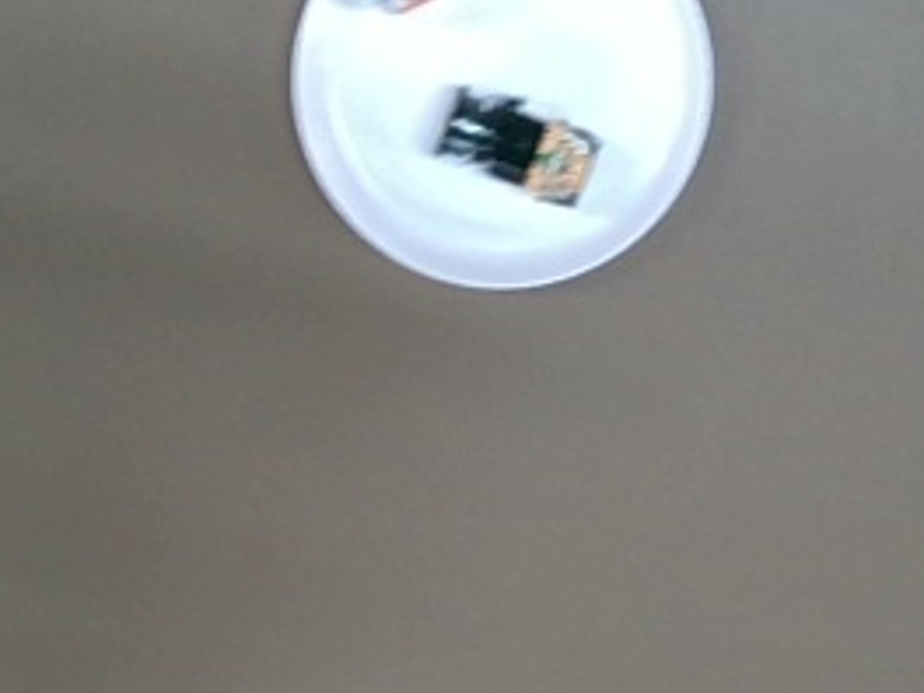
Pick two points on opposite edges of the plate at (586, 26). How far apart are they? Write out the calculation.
Actual span ≈ 18.8 cm
Opposite edges: (292, 80), (712, 80)
Apparent span = 712 - 292 = 420 px
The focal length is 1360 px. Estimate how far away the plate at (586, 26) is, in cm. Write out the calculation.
Distance = focal length * actual span / apparent span = 1360 * 18.8 / 420 = 60.9 cm
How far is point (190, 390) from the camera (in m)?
0.646
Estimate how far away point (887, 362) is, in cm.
65.2
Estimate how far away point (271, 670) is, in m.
0.676
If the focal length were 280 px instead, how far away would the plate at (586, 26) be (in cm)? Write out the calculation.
Distance = focal length * actual span / apparent span = 280 * 18.8 / 420 = 12.5 cm
